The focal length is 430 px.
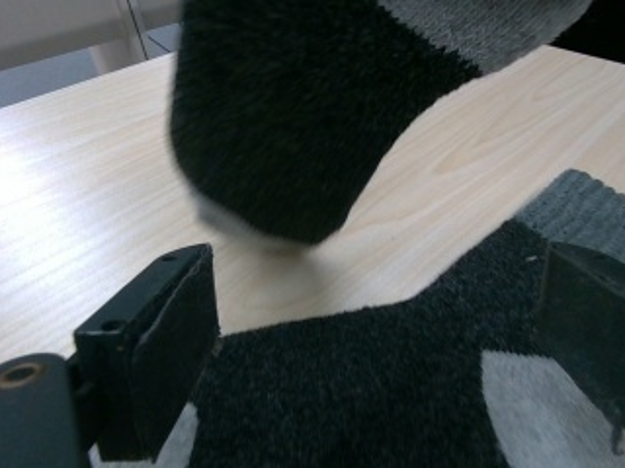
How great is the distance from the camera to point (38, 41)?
1.318 meters

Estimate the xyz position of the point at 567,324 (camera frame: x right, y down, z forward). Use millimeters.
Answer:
(53, 19, 84)

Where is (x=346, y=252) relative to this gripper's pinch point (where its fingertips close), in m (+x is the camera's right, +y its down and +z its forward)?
(0.001, 0.003, 0.121)

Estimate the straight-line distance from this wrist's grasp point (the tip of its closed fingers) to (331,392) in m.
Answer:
0.075

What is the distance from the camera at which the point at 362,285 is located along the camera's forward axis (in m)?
0.216

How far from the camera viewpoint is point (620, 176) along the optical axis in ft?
0.873

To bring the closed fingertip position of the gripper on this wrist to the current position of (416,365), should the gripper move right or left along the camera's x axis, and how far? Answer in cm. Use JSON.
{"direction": "right", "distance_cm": 2.4}

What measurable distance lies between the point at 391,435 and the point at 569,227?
15.0 centimetres

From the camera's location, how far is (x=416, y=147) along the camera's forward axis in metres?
0.309

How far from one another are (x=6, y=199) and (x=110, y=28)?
1408 millimetres

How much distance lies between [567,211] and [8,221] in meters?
0.332

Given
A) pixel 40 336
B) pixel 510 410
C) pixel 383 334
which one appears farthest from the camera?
pixel 40 336

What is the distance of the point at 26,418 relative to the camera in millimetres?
57

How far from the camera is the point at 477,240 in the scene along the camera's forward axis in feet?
0.771

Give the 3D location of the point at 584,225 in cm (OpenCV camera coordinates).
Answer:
(14.8, -0.5, 21.8)

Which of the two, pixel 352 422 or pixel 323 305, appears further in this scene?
pixel 323 305

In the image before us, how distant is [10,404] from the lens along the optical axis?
0.060 m

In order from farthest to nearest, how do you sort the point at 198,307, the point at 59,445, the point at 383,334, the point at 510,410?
the point at 383,334, the point at 510,410, the point at 198,307, the point at 59,445

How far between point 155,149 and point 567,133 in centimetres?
30.8

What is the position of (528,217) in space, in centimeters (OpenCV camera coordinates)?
(11.9, -0.9, 22.5)

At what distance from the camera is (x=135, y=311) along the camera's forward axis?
0.074 m

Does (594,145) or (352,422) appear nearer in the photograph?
(352,422)

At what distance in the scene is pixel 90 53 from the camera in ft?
4.972

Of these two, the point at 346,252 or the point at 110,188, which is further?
the point at 110,188

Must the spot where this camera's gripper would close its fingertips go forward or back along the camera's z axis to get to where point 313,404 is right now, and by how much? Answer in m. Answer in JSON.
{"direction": "forward", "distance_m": 0.048}

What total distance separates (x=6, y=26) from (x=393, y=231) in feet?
4.810

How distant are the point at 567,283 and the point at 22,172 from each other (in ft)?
1.142
